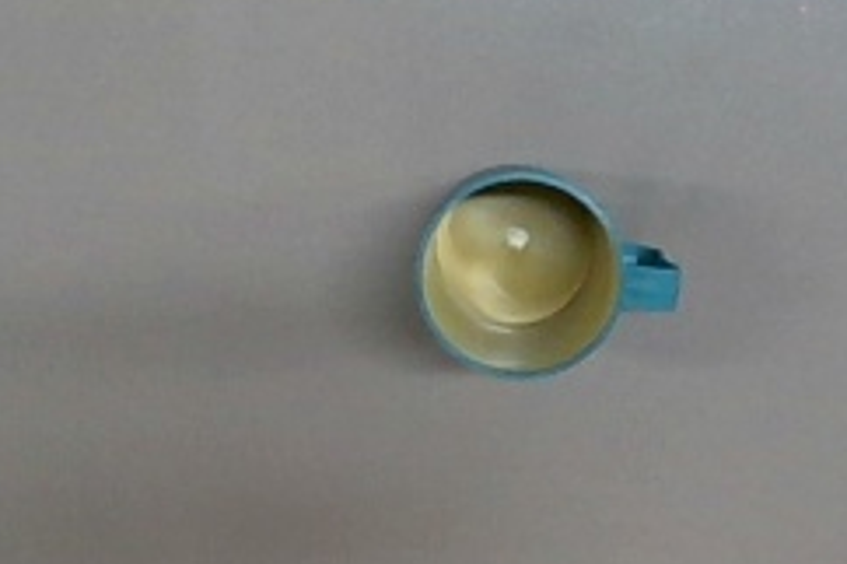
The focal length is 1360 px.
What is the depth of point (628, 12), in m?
0.594
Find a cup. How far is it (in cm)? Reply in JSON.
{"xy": [530, 274], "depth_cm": 61.5}
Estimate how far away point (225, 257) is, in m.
0.625
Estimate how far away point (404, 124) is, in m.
0.609
